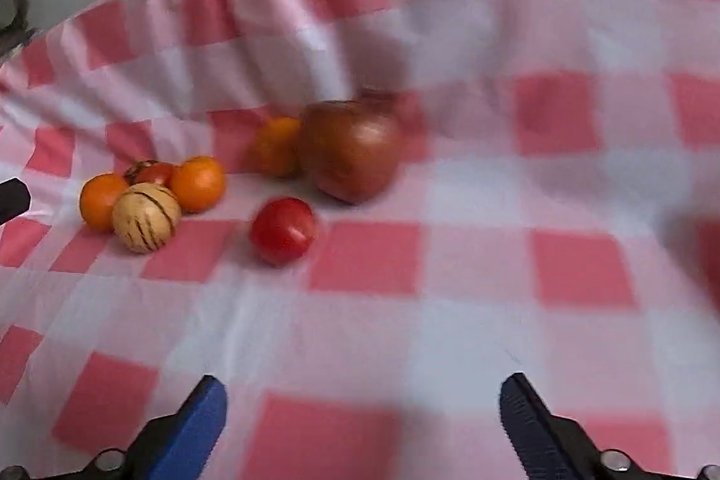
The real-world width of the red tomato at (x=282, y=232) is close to 3.5 centimetres.
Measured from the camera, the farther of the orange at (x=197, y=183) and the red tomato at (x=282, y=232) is the orange.
